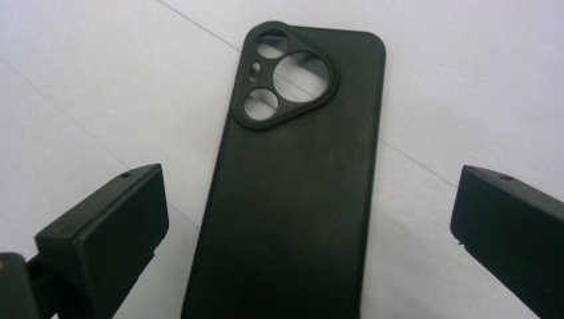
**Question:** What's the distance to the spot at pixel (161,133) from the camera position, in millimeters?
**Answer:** 162 millimeters

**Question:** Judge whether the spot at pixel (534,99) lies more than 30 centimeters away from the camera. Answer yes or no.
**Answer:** No

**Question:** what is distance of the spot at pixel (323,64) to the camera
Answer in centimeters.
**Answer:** 16.1 centimeters

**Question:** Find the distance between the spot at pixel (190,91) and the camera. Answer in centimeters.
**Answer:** 16.6 centimeters

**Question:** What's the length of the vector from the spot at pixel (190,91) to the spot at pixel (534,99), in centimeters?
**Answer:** 18.2 centimeters

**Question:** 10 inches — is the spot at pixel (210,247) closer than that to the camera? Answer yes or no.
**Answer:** Yes

